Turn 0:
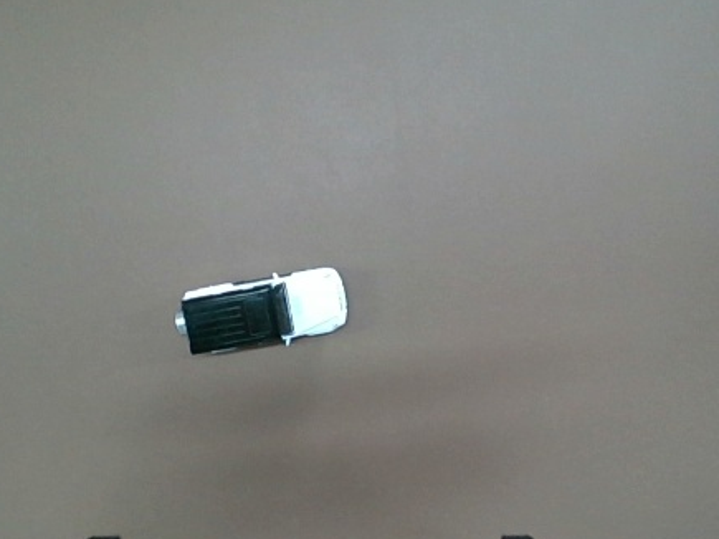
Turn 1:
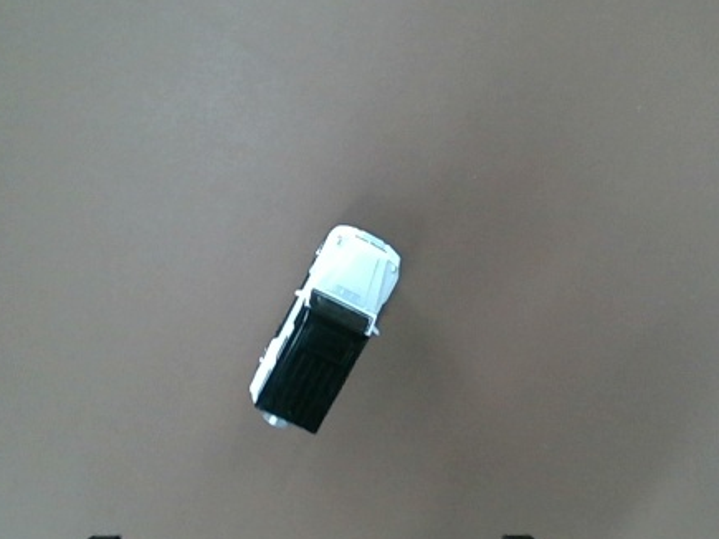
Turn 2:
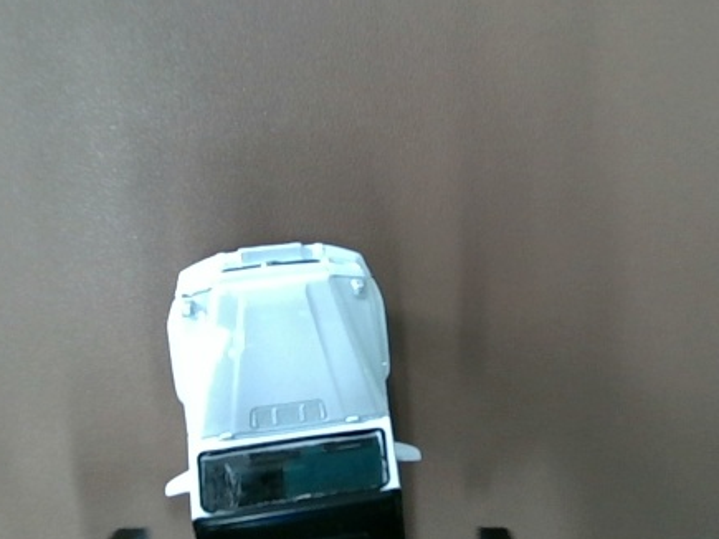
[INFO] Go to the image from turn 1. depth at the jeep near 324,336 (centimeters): 38
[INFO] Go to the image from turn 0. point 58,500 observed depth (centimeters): 54
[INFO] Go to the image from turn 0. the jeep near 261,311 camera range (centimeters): 49
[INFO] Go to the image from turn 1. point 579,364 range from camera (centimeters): 45
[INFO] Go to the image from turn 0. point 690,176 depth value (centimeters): 53
